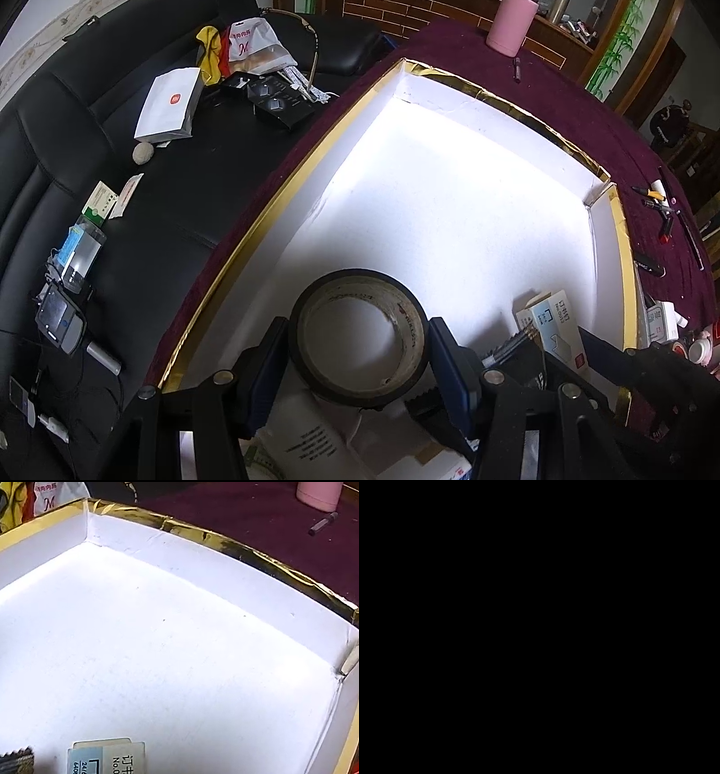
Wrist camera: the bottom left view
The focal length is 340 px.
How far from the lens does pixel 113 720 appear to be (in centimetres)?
14.9

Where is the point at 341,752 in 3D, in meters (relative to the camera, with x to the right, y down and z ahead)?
(0.067, 0.042, 0.117)

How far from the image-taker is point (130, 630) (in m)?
0.20

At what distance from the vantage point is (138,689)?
0.540 feet

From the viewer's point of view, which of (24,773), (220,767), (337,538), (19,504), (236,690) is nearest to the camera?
(24,773)

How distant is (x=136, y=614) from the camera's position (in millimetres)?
208

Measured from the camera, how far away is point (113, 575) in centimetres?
23.8

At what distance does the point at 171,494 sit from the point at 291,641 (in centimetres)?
27.0

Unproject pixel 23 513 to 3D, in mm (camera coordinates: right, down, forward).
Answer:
(-460, -400, 973)

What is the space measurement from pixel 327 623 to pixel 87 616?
0.479ft

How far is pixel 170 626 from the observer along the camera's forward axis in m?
0.20

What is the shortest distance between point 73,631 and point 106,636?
0.02m

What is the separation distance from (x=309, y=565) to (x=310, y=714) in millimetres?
189

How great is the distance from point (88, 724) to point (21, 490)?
105.9 cm

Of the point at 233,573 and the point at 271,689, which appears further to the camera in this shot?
the point at 233,573

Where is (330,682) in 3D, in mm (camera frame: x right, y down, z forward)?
(94, 26, 192)

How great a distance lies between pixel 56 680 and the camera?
0.532 feet

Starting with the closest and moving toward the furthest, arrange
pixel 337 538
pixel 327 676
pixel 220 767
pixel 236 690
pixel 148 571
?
1. pixel 220 767
2. pixel 236 690
3. pixel 327 676
4. pixel 148 571
5. pixel 337 538

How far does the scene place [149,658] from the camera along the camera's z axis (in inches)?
7.15

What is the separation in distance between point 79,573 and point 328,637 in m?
0.17

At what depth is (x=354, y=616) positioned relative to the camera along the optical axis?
18.7 cm

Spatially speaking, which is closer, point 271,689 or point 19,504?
point 271,689

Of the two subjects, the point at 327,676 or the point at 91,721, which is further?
the point at 327,676
